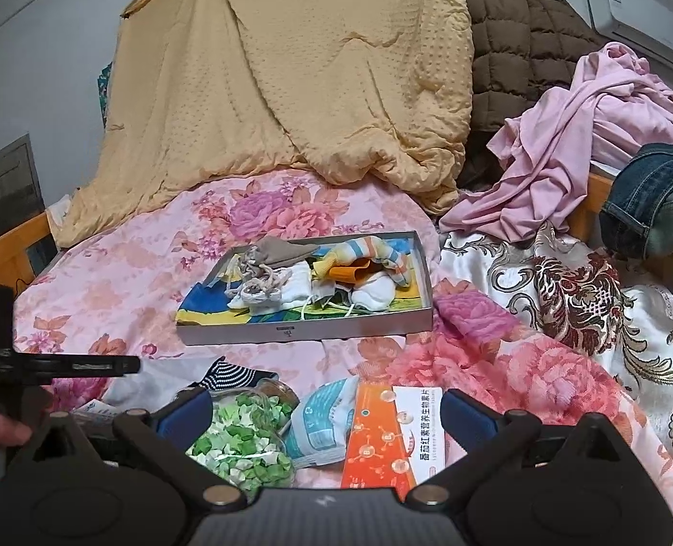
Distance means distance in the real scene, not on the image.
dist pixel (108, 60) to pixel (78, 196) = 74.8cm
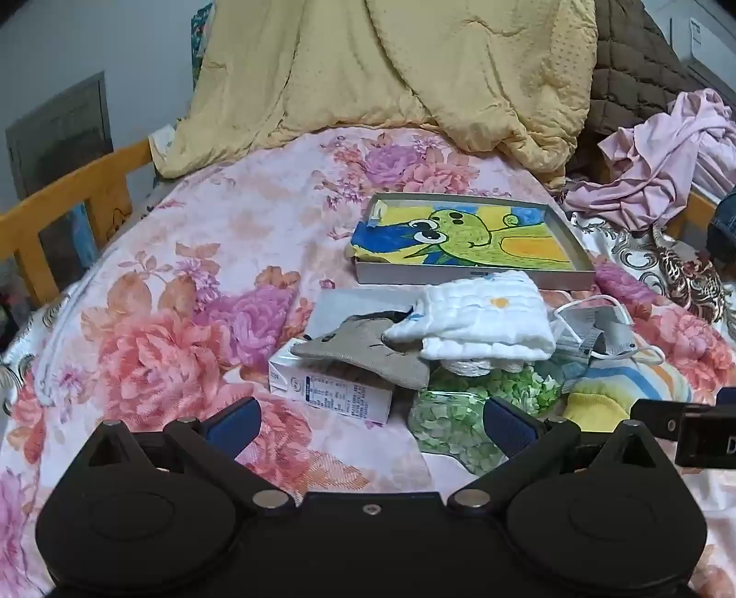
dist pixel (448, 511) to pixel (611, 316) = 27.3cm
